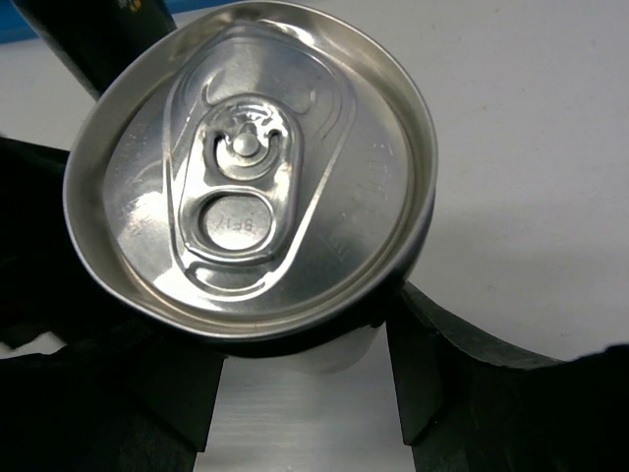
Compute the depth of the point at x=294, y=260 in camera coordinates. The point at x=294, y=260 sits about 80 millimeters away.
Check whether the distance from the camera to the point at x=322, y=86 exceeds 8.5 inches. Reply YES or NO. NO
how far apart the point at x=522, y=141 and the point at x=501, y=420 Around 234 millimeters, point to point.
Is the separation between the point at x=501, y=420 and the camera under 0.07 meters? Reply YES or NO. YES
